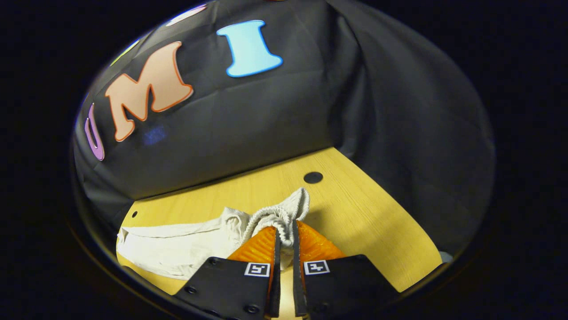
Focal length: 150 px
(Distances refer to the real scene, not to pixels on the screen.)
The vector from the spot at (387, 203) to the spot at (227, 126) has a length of 415 millimeters.
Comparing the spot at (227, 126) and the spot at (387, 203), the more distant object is the spot at (227, 126).
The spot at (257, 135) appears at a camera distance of 364 millimeters.
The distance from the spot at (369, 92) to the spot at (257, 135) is 423 millimeters.
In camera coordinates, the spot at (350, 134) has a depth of 474 millimeters.
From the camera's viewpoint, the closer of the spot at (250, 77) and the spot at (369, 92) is the spot at (250, 77).
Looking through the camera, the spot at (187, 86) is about 237 millimeters away.
